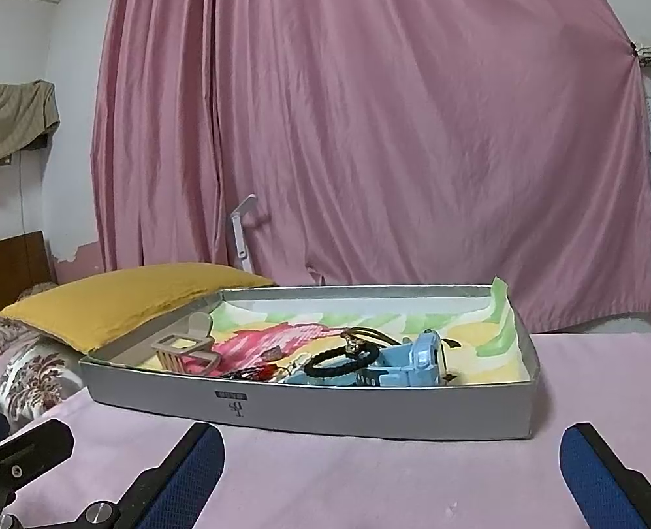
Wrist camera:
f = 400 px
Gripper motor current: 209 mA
I'm checking: the pink cover seen at column 385, row 525 further than 6.5 cm from the camera? Answer: yes
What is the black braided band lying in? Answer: The black braided band is lying in the shallow box.
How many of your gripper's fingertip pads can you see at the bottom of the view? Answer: Two
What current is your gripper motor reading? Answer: 209 mA
How much more remote from the camera is the spot at pixel column 320, row 250 than the spot at pixel column 395, row 339 (centimetres)? A rough figure will do. Reply in plain English. Answer: Depth difference is 117 cm.
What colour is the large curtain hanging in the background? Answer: The curtain is pink.
I'm checking: the grey shallow box seen at column 319, row 410 further than 9.9 cm from the camera? Answer: yes
How far is it from the pink cover seen at column 385, row 525 over to the grey shallow box seen at column 319, row 410 (centimetres)? A rough figure will do. Reply in plain English. Answer: It's about 8 cm.
